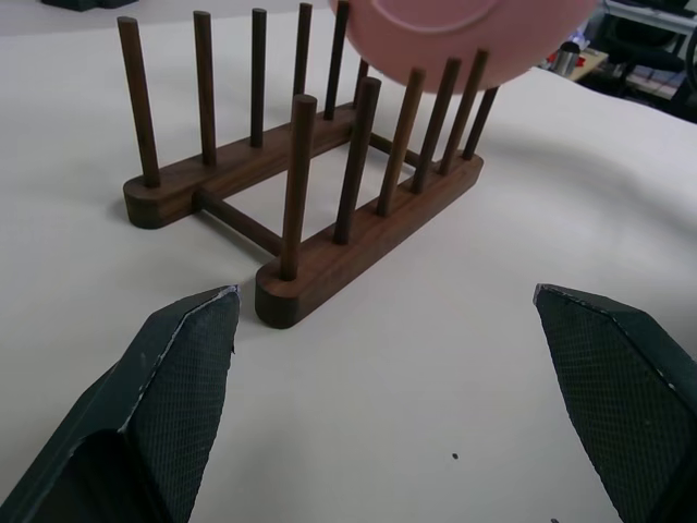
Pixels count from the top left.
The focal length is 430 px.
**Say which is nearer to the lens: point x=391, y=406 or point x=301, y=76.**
point x=391, y=406

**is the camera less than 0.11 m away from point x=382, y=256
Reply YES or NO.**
NO

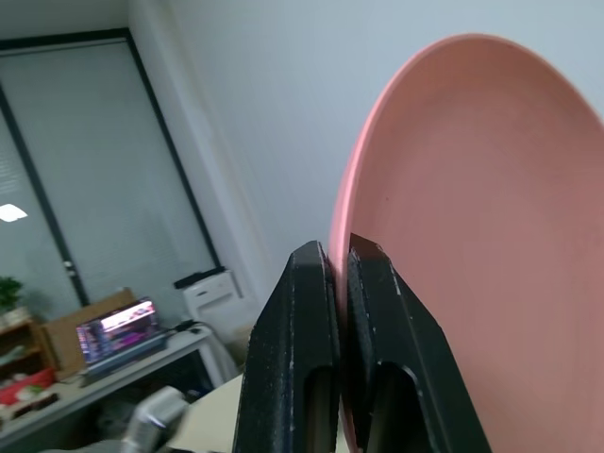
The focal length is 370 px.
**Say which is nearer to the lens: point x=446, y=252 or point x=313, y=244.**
point x=313, y=244

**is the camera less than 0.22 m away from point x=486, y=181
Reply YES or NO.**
YES

